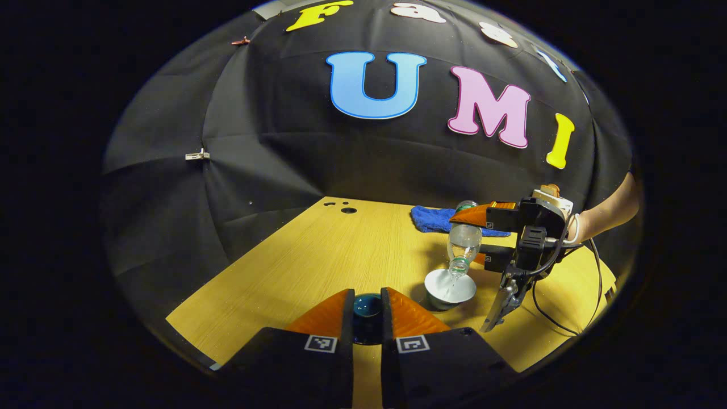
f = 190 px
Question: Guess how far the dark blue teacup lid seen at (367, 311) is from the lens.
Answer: ~11.1 cm

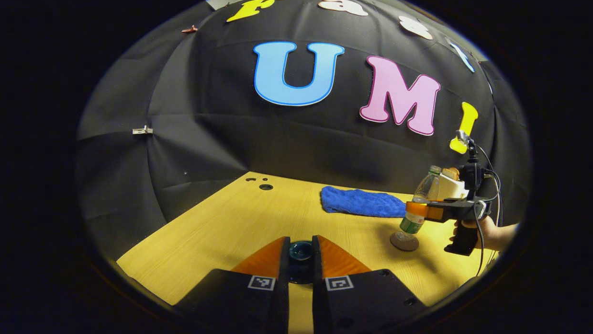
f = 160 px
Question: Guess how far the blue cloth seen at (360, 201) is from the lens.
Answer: ~48.7 cm

